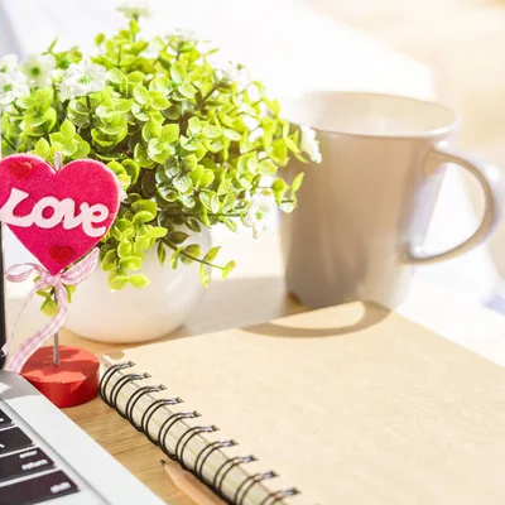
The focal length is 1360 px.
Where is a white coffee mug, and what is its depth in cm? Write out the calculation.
Location: (373, 195)
Opposite edges: (320, 306), (418, 101)
Apparent size = sqrt((418 - 320)^2 + (306 - 101)^2) = 227 px
Physical size: about 10.2 cm
Depth = focal length * physical size / apparent size = 1360 * 10.2 / 227 = 61.1 cm
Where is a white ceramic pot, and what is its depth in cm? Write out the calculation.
Location: (136, 302)
Opposite edges: (67, 328), (198, 278)
Apparent size = sqrt((198 - 67)^2 + (328 - 278)^2) = 140 px
Physical size: about 6.0 cm
Depth = focal length * physical size / apparent size = 1360 * 6.0 / 140 = 58.3 cm
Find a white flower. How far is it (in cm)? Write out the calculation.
Location: (82, 80)
Opposite edges: (61, 90), (104, 68)
Apparent size = sqrt((104 - 61)^2 + (90 - 68)^2) = 48 px
Physical size: about 1.9 cm
Depth = focal length * physical size / apparent size = 1360 * 1.9 / 48 = 53.8 cm
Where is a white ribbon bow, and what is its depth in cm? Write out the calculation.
Location: (59, 299)
Opposite edges: (6, 369), (95, 248)
Apparent size = sqrt((95 - 6)^2 + (369 - 248)^2) = 150 px
Physical size: about 5.8 cm
Depth = focal length * physical size / apparent size = 1360 * 5.8 / 150 = 52.6 cm
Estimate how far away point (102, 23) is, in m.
0.775
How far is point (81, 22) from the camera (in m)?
0.766
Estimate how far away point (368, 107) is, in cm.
65.9
